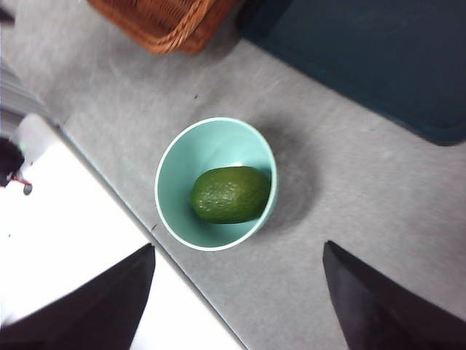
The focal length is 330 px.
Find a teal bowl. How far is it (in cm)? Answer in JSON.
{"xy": [214, 142], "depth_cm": 32.7}
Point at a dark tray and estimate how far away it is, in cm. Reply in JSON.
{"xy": [392, 55], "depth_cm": 30.1}
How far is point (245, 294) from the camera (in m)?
0.312
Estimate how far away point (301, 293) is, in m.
0.292
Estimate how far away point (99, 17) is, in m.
0.483
